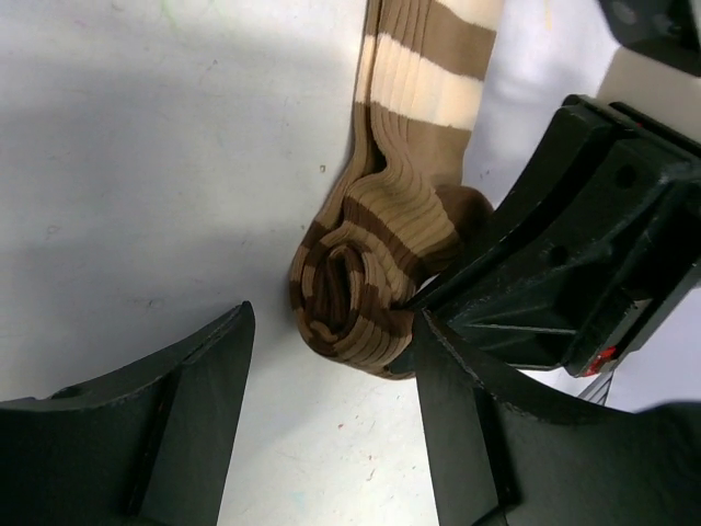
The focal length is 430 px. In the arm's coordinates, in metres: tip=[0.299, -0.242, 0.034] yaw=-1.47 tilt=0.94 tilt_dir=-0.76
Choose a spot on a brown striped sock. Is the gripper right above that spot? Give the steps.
Brown striped sock: pixel (362, 285)
Spot straight below the gripper: (299, 301)
Offset right in the image: about 0.015 m
Offset up in the image: about 0.008 m
Image right, in the arm's axes = (cos(yaw), sin(yaw)) = (cos(-1.47), sin(-1.47)) = (0.101, -0.995)
Image up, in the arm's axes = (-sin(yaw), cos(yaw)) = (0.995, 0.101)
Move = offset right * image right + offset up * image up = 0.015 * (0.101, -0.995) + 0.008 * (0.995, 0.101) = (0.009, -0.014) m
New position = tip + move = (0.299, -0.242) + (0.009, -0.014) = (0.308, -0.256) m
Length of the move = sqrt(0.009^2 + (-0.014)^2) = 0.017 m
Lined up (within 0.02 m)? 0.017 < 0.02, so yes
